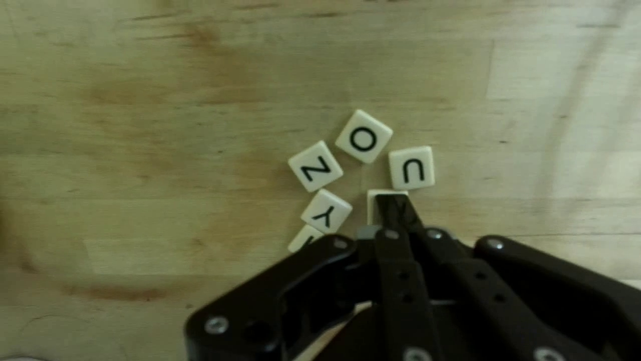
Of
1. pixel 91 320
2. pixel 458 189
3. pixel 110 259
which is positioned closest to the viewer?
pixel 458 189

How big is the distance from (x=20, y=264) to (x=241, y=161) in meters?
0.143

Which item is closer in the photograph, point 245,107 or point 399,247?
point 399,247

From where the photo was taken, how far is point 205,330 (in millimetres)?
83

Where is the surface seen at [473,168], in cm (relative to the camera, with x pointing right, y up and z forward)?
(6.8, 0.6, 16.6)

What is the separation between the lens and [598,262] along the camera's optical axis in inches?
7.25

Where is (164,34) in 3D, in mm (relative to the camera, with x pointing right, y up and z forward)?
(-63, 59, 147)

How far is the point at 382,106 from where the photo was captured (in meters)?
0.156

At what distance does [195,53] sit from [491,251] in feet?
0.437

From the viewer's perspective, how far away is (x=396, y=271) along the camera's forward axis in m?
0.099

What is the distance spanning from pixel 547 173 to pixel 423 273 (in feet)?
0.295

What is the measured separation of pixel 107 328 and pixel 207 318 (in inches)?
6.92

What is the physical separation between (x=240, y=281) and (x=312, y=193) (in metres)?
0.067

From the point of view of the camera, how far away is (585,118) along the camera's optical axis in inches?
6.07

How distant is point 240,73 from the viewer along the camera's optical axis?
0.153 meters

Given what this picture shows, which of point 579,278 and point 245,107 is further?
point 245,107

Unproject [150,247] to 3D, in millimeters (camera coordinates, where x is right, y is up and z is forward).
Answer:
(-90, -35, 193)

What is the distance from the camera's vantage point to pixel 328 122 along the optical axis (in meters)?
0.160

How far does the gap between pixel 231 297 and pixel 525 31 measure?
0.142 metres

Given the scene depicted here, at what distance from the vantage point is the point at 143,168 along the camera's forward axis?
0.174 metres

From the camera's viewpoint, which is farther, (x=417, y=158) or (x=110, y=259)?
(x=110, y=259)

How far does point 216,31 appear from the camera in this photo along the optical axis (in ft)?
0.480

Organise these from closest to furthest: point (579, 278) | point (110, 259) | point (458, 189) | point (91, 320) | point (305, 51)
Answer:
point (579, 278) → point (305, 51) → point (458, 189) → point (110, 259) → point (91, 320)
